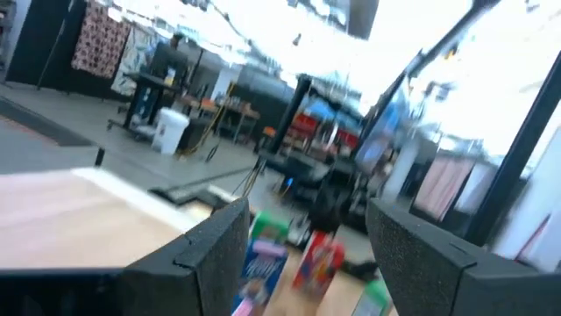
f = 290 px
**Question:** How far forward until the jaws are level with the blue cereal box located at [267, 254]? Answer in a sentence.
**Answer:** Along where the gripper points, the separation between its tips and the blue cereal box is 10.9 inches.

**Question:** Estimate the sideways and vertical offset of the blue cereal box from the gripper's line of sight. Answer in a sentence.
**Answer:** Relative to where the gripper currently aims, the blue cereal box lies 1.4 inches left and 9.4 inches down.

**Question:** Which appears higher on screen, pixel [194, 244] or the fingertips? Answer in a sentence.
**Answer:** The fingertips are higher in the photo.

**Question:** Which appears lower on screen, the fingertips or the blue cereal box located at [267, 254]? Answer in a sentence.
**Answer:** In the picture, the blue cereal box located at [267, 254] appears lower than the fingertips.

